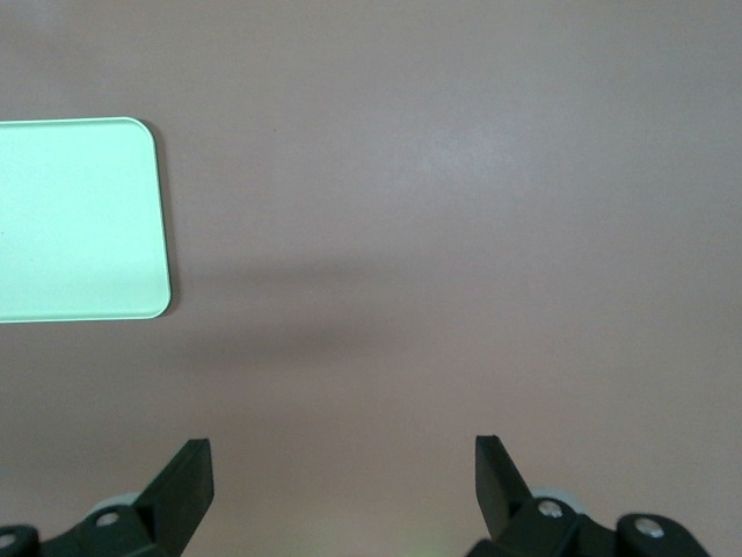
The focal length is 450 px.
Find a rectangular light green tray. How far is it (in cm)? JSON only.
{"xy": [84, 255], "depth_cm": 60.8}
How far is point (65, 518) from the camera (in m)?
0.68
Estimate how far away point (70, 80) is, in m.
0.57
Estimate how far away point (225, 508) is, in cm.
67.6
